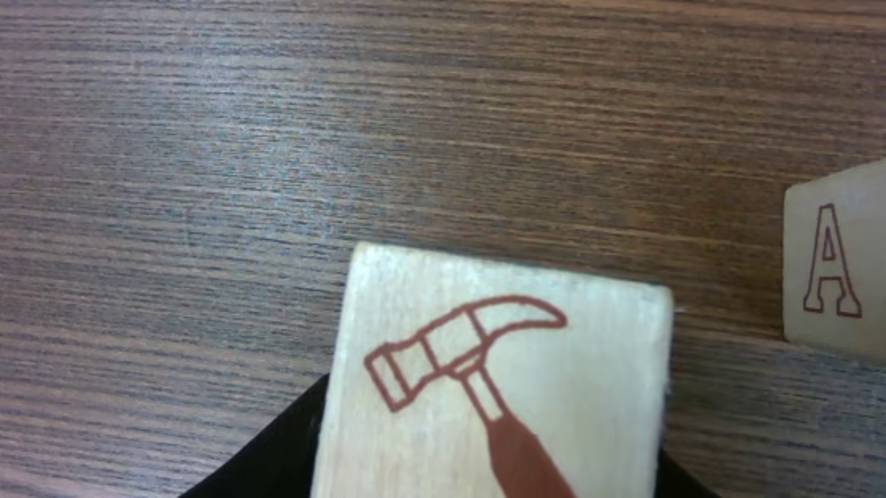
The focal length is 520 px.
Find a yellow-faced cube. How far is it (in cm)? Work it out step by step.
Location: (875, 290)
Endpoints: (875, 163), (875, 361)
Size in the image = 361 - 163 = 198 px
True size ≈ 2.9 cm
Depth = focal length · true size / size in the image = 520 · 2.9 / 198 = 7.6 cm
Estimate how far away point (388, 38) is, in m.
0.117
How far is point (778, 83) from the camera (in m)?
0.104
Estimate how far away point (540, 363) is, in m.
0.063
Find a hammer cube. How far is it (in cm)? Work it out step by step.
Location: (497, 395)
Endpoints: (333, 369), (661, 409)
Size in the image = √((661 - 333)² + (409 - 369)²) = 330 px
True size ≈ 4.1 cm
Depth = focal length · true size / size in the image = 520 · 4.1 / 330 = 6.5 cm
